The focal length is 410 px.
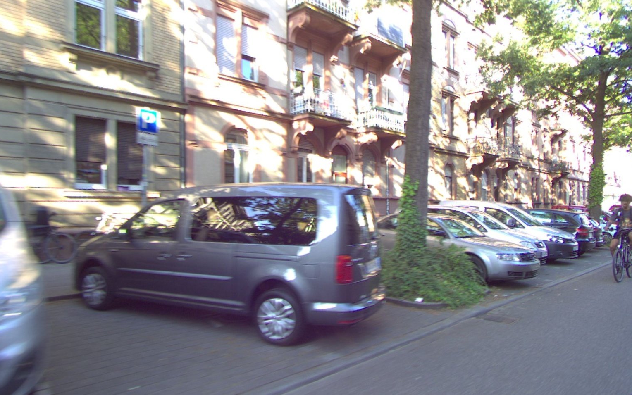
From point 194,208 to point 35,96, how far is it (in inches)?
265

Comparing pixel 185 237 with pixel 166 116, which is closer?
pixel 185 237

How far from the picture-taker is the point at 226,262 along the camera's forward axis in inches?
192

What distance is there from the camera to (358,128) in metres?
17.6

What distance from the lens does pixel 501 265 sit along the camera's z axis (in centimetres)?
818

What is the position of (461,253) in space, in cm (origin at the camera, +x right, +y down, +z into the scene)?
(261, 97, 754)

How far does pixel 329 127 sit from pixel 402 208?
8.93 metres

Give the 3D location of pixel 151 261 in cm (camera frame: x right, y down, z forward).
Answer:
(-218, 81, 528)

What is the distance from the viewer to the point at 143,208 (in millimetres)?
5589

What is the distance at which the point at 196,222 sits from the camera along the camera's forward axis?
5150 mm

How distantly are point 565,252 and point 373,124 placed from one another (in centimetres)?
875

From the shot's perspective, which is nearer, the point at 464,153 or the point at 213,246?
the point at 213,246

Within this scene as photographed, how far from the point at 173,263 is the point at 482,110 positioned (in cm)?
2572

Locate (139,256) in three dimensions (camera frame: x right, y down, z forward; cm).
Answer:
(-240, 77, 542)

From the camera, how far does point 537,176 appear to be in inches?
1332

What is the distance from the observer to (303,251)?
4.50 metres

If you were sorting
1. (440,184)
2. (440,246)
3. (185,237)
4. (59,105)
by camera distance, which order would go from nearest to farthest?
(185,237), (440,246), (59,105), (440,184)

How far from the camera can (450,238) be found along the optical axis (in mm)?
8938

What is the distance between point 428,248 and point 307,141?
355 inches

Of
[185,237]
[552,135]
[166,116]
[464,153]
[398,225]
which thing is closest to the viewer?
[185,237]

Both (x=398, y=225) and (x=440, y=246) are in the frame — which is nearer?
(x=398, y=225)

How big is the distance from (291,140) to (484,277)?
871cm

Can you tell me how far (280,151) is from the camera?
14.5m
